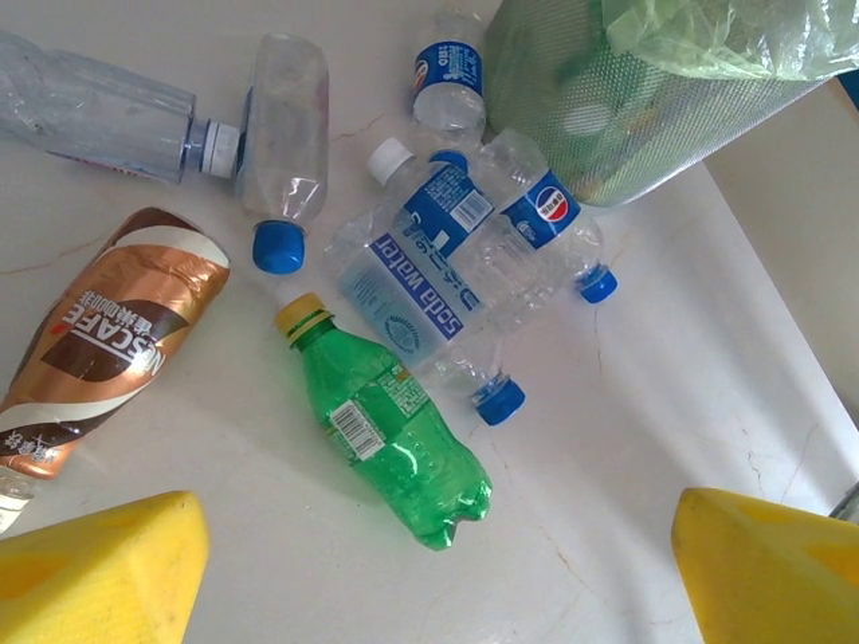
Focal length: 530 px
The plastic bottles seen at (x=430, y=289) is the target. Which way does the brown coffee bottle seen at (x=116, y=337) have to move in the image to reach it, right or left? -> Right.
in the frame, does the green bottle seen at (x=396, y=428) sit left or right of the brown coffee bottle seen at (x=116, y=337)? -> Right.
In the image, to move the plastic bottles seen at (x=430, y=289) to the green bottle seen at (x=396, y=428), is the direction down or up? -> Down.
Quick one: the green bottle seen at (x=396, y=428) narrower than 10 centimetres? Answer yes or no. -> Yes.
